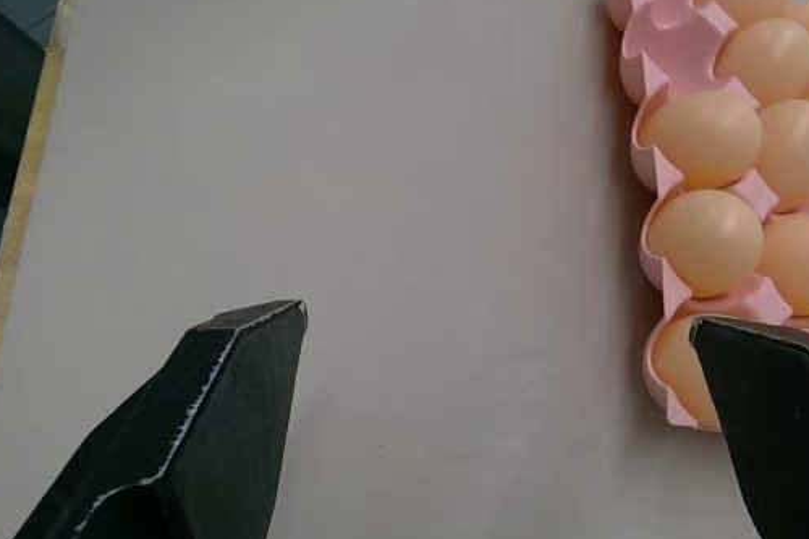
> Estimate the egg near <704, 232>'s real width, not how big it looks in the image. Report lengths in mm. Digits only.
39
